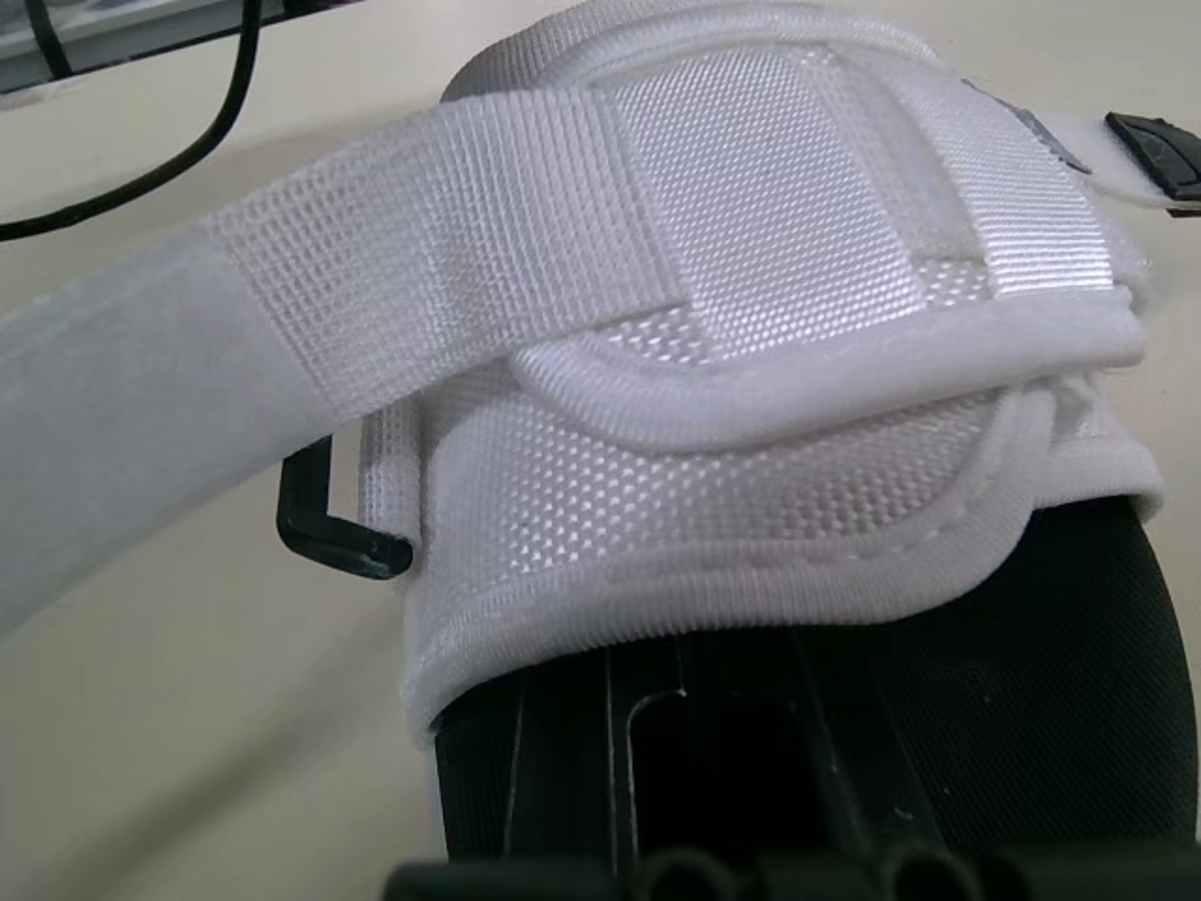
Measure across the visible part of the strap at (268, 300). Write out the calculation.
Real size ≈ 2.4 cm
Edges: (223, 210), (331, 427)
Size in the image = sqrt((331 - 223)^2 + (427 - 210)^2) = 242 px
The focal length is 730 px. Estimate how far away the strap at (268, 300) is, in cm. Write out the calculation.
Depth = focal length * real size / size in the image = 730 * 2.4 / 242 = 7.2 cm
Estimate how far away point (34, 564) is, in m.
0.074
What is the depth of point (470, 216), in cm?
7.1
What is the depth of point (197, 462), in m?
0.076
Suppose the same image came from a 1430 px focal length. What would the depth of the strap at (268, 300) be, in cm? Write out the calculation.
Depth = focal length * real size / size in the image = 1430 * 2.4 / 242 = 14.2 cm
